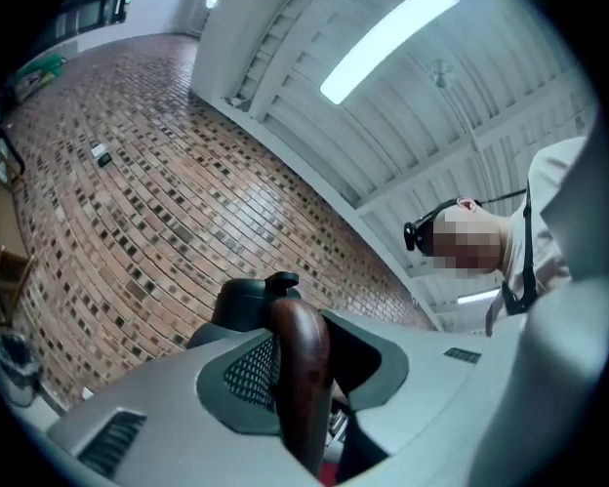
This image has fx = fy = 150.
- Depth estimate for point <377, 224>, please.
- approximately 1.881 m
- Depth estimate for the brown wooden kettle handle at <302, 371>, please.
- approximately 0.073 m
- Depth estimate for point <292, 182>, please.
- approximately 1.192 m
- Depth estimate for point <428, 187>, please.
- approximately 1.254 m
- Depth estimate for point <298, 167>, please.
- approximately 1.302 m
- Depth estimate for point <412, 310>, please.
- approximately 1.841 m
